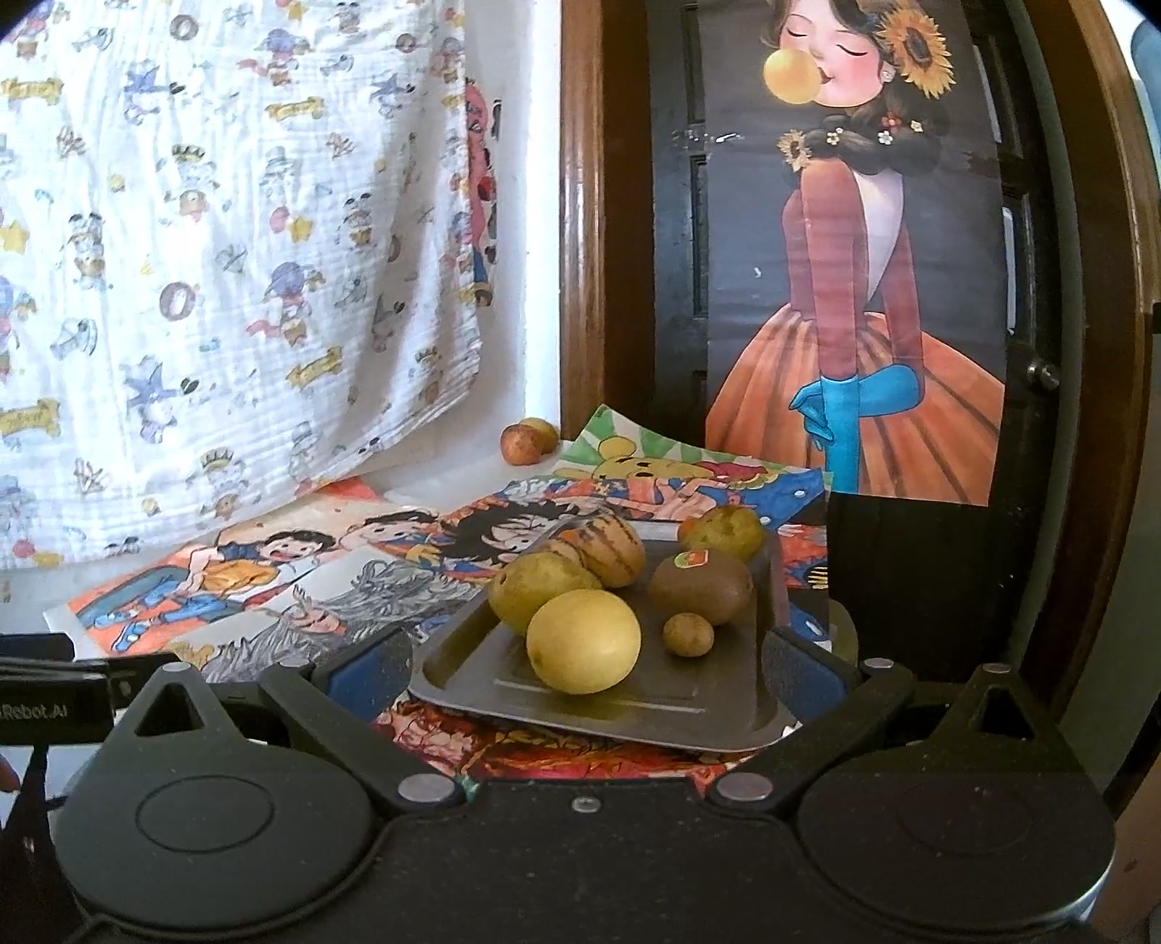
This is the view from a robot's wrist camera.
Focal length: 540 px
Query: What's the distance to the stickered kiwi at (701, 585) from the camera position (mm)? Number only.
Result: 314
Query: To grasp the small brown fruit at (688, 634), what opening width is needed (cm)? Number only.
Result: 3.0
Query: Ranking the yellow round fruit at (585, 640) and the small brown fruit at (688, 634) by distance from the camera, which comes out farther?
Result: small brown fruit
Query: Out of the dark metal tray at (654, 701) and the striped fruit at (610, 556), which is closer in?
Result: dark metal tray
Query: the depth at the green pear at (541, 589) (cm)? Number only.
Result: 30.1
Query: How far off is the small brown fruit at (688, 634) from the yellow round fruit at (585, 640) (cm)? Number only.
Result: 7.2
